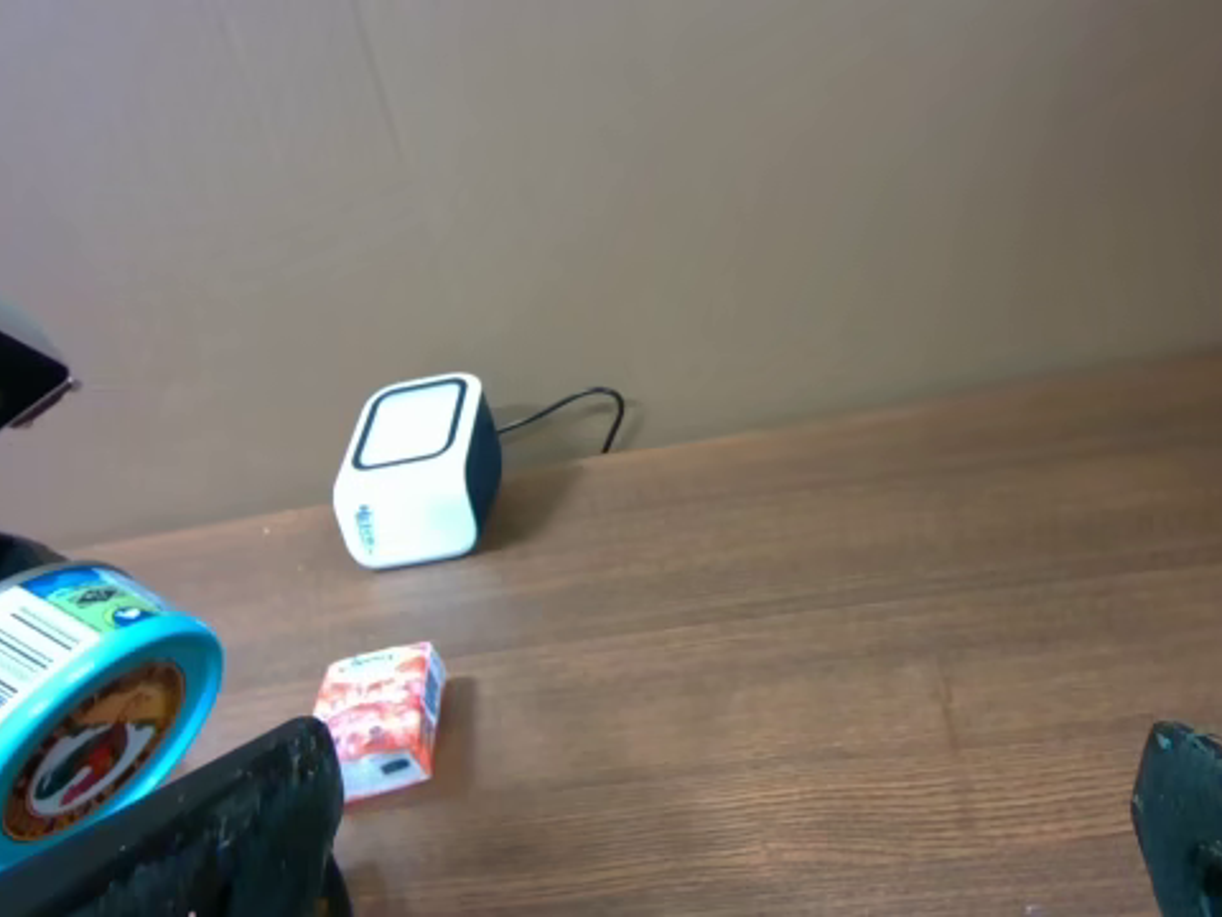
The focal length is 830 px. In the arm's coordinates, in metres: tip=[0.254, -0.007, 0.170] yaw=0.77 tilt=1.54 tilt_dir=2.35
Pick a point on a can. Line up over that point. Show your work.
Can: at (75, 671)
Going straight down, the gripper lands: below the image
Gap right in the image ≈ -0.160 m
Gap up in the image ≈ 0.075 m
Image right, in the arm's axes = (cos(yaw), sin(yaw)) = (cos(0.77), sin(0.77)) = (0.718, 0.696)
Image up, in the arm's axes = (-sin(yaw), cos(yaw)) = (-0.696, 0.718)
Move = gap right · image right + gap up · image up = -0.160 · (0.718, 0.696) + 0.075 · (-0.696, 0.718) = (-0.167, -0.058) m
Goal = tip + move = (0.254, -0.007) + (-0.167, -0.058) = (0.087, -0.065) m
Distance to move = √((-0.167)² + (-0.058)²) = 0.177 m
Lined up before moving (within 0.02 m)? 0.177 ≥ 0.02, so no
